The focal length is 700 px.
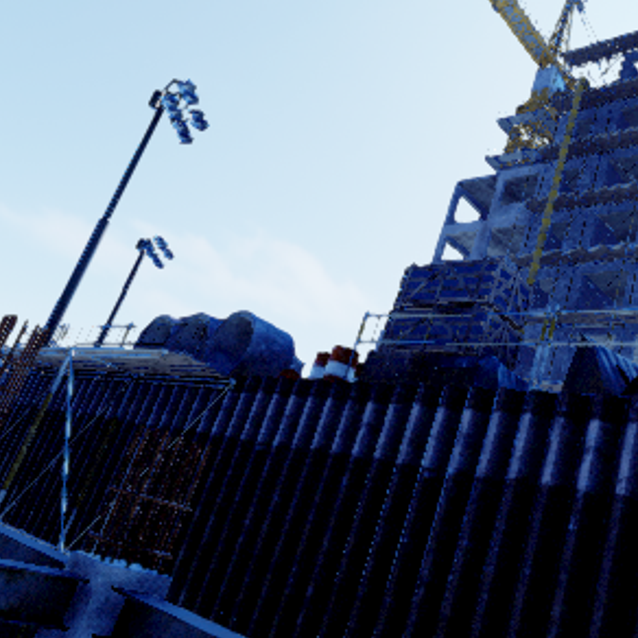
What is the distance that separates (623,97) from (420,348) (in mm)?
37433

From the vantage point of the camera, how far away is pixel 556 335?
125 ft

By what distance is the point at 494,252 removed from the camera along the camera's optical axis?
49.9 metres

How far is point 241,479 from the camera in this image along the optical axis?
12993mm

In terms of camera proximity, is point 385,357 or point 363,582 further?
point 385,357

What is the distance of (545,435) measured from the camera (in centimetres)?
867

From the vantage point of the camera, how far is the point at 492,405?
953 centimetres

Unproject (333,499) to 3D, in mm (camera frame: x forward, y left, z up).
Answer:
(11048, -287, -2809)

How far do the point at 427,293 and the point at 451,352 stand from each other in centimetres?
153

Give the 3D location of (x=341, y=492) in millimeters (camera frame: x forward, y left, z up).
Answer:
(10767, -410, -2644)

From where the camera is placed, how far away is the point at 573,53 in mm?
45426

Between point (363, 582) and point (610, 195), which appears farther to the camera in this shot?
point (610, 195)

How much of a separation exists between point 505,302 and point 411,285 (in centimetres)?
202

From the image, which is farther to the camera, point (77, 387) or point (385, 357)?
point (77, 387)

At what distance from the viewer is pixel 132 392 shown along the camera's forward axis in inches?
682

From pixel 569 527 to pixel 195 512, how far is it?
7.56m

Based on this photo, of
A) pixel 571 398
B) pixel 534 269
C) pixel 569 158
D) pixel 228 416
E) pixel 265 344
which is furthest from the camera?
pixel 569 158

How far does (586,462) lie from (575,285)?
108 feet

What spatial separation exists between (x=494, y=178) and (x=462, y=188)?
3261mm

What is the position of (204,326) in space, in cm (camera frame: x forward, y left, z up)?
(1820, 265, -20)

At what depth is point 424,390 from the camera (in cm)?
1044

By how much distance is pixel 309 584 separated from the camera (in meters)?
10.6

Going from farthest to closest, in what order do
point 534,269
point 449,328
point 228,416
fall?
point 534,269
point 228,416
point 449,328
